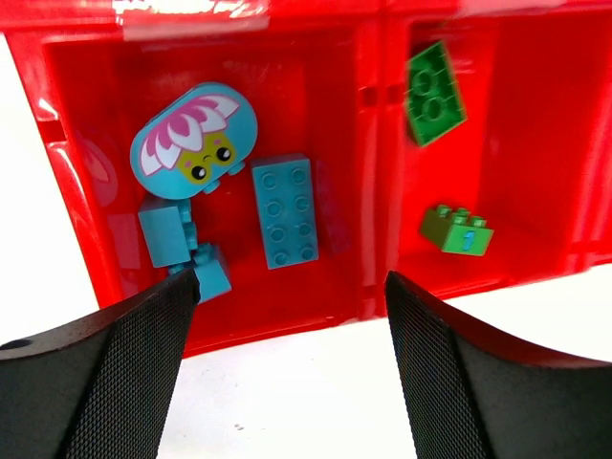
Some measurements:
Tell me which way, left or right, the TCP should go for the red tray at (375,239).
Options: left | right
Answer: right
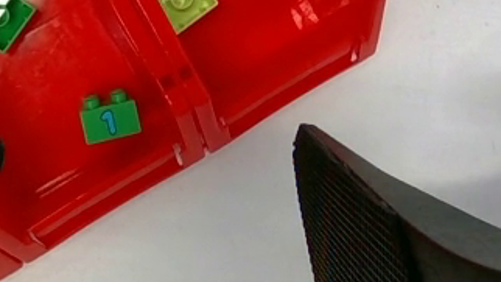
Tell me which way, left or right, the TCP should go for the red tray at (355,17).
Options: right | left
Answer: right
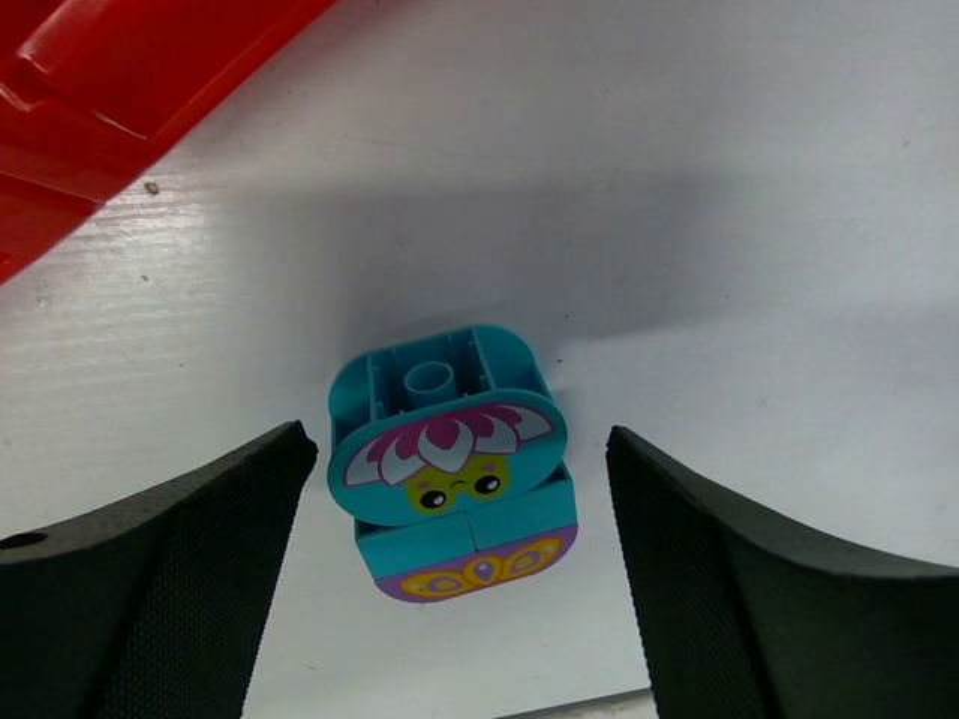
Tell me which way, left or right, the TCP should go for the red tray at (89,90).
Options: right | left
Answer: left
